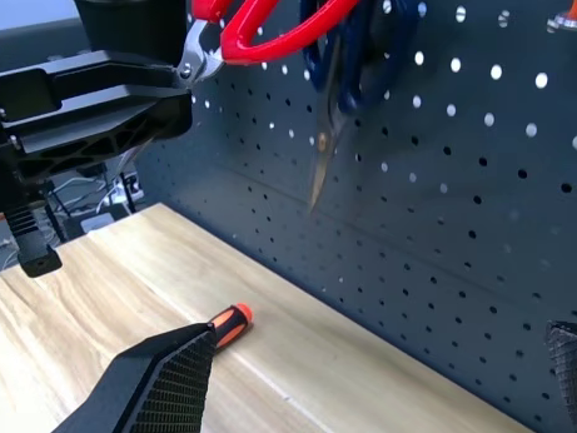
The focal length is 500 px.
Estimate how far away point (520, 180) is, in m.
0.258
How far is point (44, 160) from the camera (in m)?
0.177
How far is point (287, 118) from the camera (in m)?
0.379
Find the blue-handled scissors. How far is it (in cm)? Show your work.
Pixel: (338, 66)
Endpoints: (307, 66), (371, 107)
Size in the image = √((371 − 307)² + (107 − 66)²) = 76 px
Actual size ≈ 4.5 cm
Depth = focal length × actual size ÷ size in the image = 500 × 4.5 ÷ 76 = 29.6 cm
